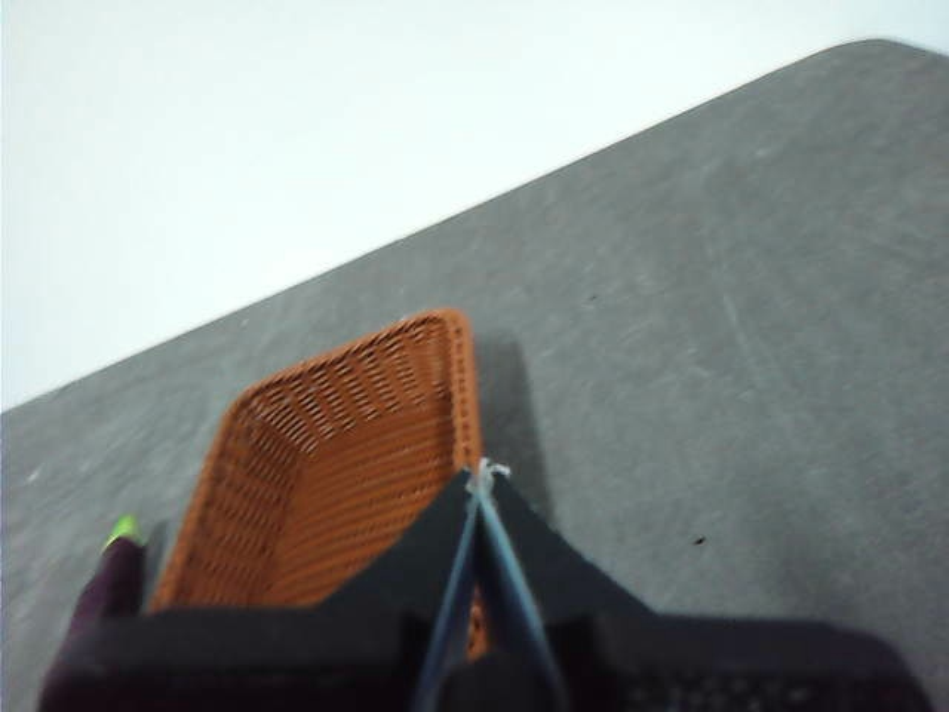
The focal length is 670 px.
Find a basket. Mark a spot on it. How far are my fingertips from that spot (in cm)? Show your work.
Where the fingertips would meet: at (485, 482), depth ≈ 13.4 cm
Basket: at (334, 475), depth ≈ 45.8 cm
Ahead = object depth − fingertip depth = 45.8 − 13.4 = 32.4 cm
Right of the fingertips ≈ -10.4 cm
Down from the fingertips ≈ 5.7 cm
Straight-line distance = √(ahead² + right² + down²) = √(32.4² + (-10.4)² + 5.7²) = 34.5 cm
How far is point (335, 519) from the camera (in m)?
0.425
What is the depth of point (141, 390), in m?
0.720
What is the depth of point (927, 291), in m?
0.390
